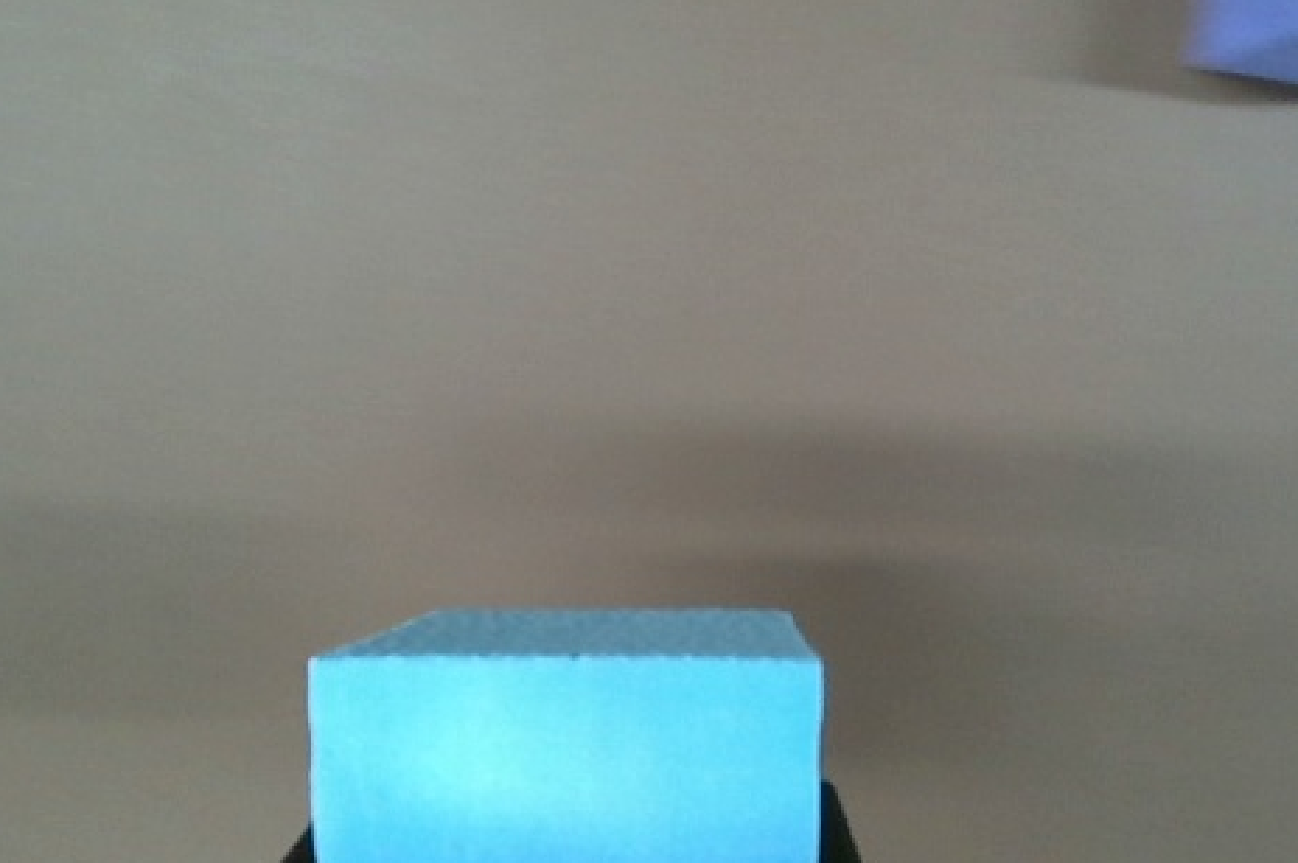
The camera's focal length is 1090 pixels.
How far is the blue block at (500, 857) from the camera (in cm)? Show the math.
Real size: about 5.9 cm
Edges: (318, 857), (817, 857)
Apparent size = 817 - 318 = 499 px
Depth = focal length * real size / apparent size = 1090 * 5.9 / 499 = 12.9 cm
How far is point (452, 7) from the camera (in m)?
0.321
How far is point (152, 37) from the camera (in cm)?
31.8
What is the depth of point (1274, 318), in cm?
34.9
